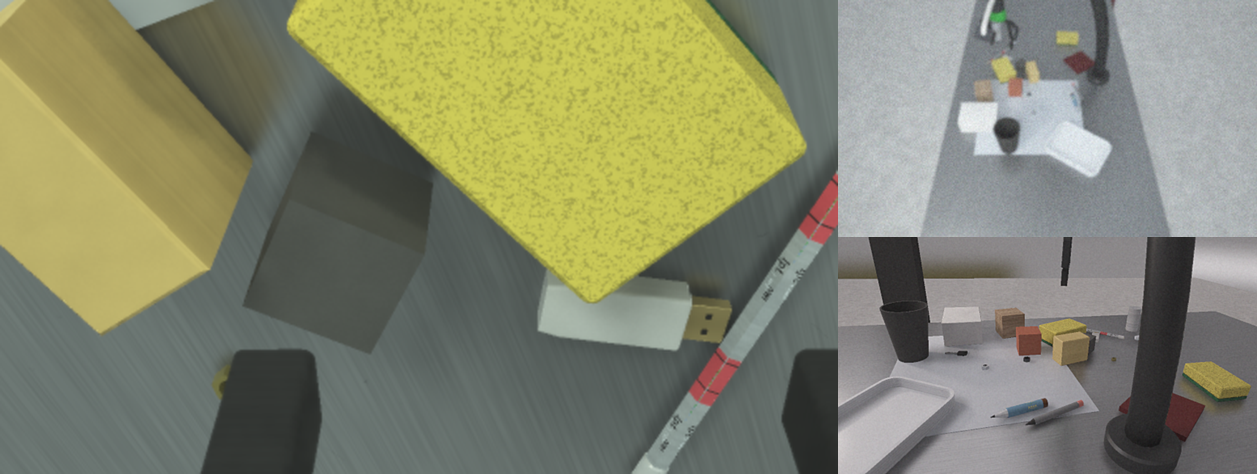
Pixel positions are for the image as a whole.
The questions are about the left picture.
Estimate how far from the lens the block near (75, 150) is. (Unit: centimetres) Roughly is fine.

About 23 centimetres

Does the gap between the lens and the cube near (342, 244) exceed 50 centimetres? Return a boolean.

False

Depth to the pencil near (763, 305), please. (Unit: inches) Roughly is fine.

About 11 inches

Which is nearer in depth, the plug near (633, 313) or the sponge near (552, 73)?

The sponge

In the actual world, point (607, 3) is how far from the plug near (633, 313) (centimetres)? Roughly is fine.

About 10 centimetres

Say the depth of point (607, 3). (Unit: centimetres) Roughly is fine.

About 22 centimetres

